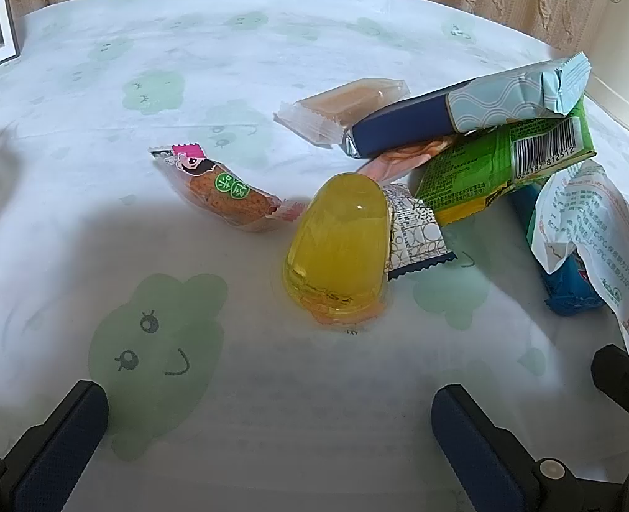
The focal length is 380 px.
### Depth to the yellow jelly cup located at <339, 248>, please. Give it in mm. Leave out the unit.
115

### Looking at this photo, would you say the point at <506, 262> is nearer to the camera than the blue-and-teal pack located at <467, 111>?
No

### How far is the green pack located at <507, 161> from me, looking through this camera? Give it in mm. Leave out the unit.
127

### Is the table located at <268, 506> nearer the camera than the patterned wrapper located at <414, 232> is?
Yes

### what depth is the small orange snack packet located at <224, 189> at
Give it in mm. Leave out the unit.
144

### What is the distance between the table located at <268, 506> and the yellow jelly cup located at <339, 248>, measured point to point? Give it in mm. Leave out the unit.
78

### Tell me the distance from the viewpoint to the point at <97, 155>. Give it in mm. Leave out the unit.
176

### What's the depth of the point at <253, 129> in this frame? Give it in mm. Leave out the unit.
198

